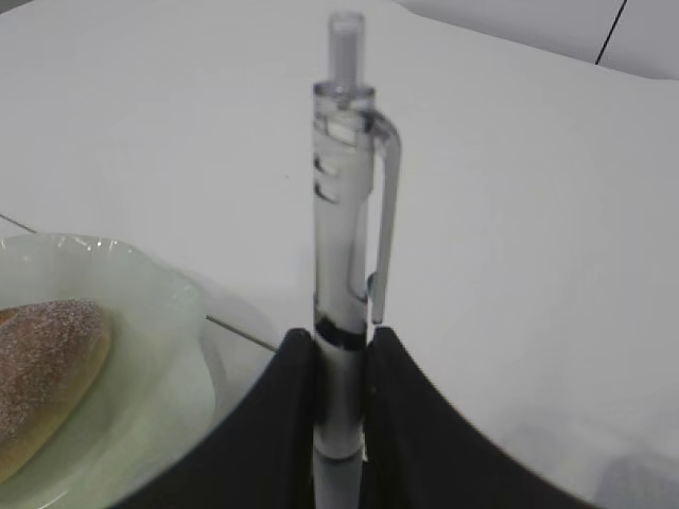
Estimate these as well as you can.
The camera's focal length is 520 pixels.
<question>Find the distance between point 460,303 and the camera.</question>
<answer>38.9 cm</answer>
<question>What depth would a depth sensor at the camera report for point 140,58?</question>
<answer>61.1 cm</answer>
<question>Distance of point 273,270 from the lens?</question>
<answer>40.0 cm</answer>
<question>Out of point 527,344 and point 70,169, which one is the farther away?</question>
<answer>point 70,169</answer>
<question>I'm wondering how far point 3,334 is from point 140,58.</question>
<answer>43.0 cm</answer>
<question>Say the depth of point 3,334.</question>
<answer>27.1 cm</answer>
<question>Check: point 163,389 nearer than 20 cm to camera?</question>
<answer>no</answer>
